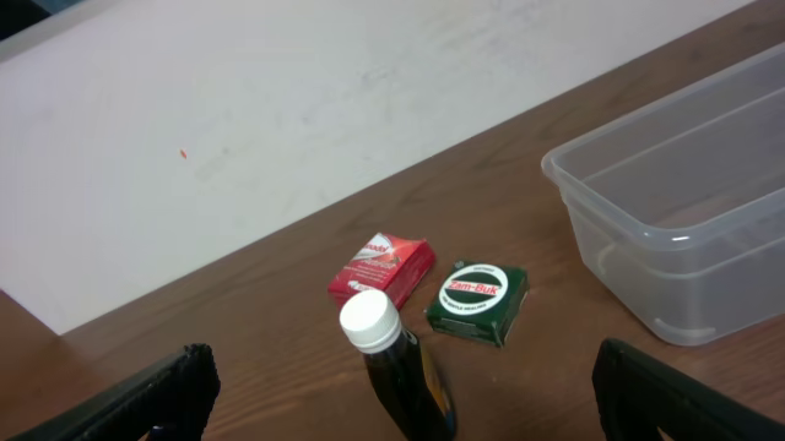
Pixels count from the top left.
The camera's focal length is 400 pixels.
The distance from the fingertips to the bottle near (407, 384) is 138mm.
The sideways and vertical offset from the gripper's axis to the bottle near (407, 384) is 8mm right and 106mm down.
